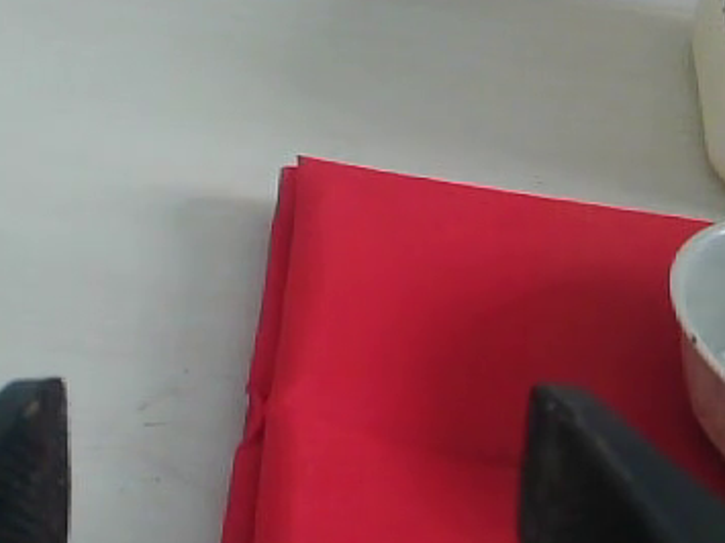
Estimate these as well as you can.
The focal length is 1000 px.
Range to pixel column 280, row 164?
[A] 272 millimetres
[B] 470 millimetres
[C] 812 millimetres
B

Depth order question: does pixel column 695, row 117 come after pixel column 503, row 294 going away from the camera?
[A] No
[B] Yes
B

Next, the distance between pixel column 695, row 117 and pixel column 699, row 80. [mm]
20 millimetres

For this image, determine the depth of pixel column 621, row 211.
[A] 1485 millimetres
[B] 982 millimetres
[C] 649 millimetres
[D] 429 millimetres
D

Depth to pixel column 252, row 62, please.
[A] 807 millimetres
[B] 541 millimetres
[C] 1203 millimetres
B

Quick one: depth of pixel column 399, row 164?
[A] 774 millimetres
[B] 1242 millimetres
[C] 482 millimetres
C

